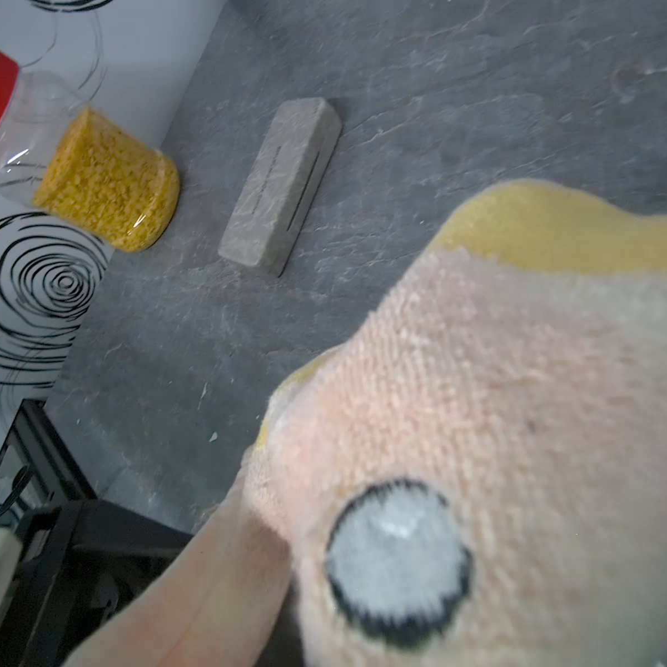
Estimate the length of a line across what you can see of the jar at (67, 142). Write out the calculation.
Actual span ≈ 12.3 cm
Edges: (34, 207), (87, 104)
Apparent span = sqrt((87 - 34)^2 + (207 - 104)^2) = 116 px
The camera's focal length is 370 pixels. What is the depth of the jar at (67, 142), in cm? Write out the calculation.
Depth = focal length * actual span / apparent span = 370 * 12.3 / 116 = 39.2 cm
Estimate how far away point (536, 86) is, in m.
0.268
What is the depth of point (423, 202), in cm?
29.4
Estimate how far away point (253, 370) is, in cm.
34.5
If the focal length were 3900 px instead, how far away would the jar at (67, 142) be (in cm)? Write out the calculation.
Depth = focal length * actual span / apparent span = 3900 * 12.3 / 116 = 413.5 cm
